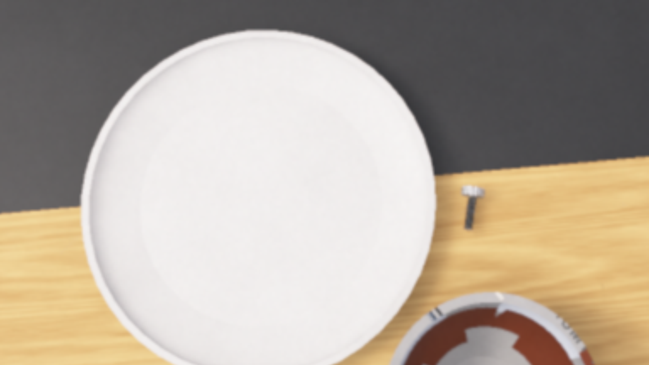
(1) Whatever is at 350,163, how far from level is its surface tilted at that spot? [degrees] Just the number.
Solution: 0
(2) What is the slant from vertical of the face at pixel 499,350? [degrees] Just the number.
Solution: 50
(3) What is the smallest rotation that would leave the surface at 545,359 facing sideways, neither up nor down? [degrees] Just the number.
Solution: 37
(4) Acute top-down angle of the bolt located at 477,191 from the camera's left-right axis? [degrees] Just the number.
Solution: 81
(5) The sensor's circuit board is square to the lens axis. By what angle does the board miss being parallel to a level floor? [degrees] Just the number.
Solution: 9
